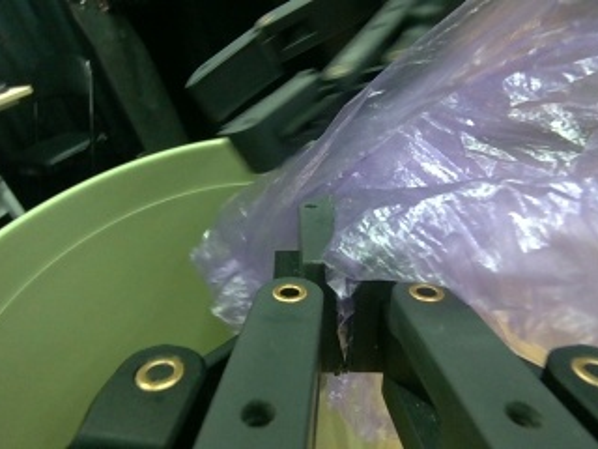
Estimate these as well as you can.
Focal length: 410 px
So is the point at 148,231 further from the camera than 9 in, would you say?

yes

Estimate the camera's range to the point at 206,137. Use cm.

150.8 cm

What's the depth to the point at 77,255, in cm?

25.8 cm

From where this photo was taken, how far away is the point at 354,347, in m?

0.089 m

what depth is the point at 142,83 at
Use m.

1.350 m

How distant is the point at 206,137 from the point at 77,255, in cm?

131.2 cm

